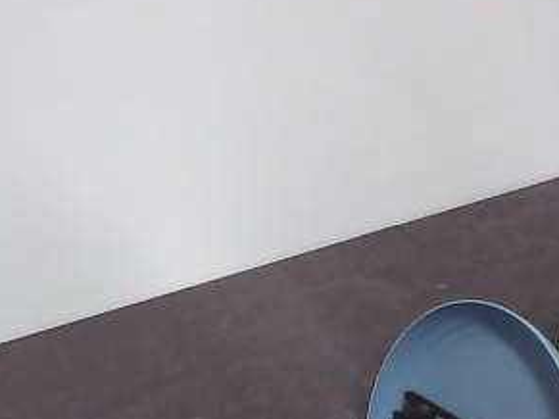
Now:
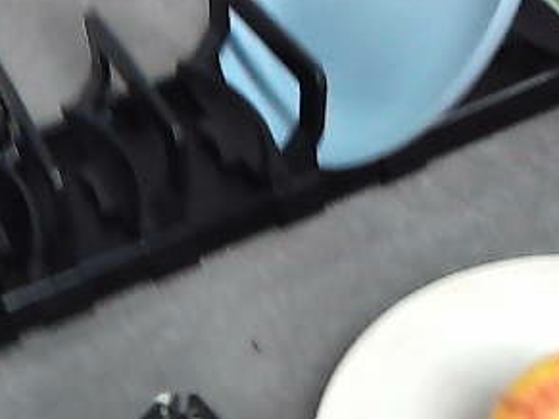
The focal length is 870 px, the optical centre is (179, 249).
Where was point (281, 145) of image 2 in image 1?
out of view
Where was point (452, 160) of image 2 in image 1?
out of view
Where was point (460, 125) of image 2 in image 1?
out of view
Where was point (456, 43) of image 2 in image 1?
out of view
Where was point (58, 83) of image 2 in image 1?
out of view
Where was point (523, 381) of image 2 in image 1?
out of view
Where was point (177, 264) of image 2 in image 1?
out of view
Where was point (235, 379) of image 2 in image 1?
out of view
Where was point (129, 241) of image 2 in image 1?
out of view
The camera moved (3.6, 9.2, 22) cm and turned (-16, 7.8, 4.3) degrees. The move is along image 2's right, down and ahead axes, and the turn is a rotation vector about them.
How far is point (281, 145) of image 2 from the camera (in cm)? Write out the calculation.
Match in image 1: out of view, so can't triangulate
Depth by eye ≈ 41.2 cm
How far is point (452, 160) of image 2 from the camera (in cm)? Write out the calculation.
Match in image 1: out of view, so can't triangulate
Depth by eye ≈ 42.1 cm
